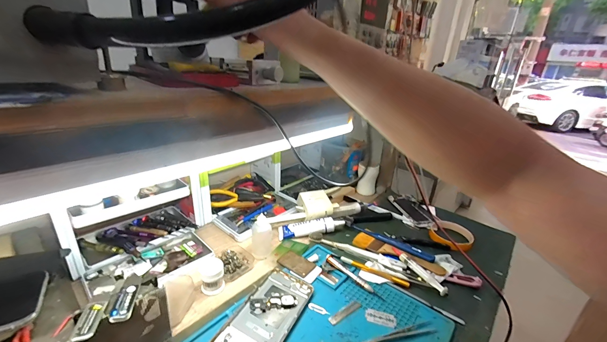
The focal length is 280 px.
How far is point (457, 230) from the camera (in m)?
0.573
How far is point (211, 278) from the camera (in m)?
0.413
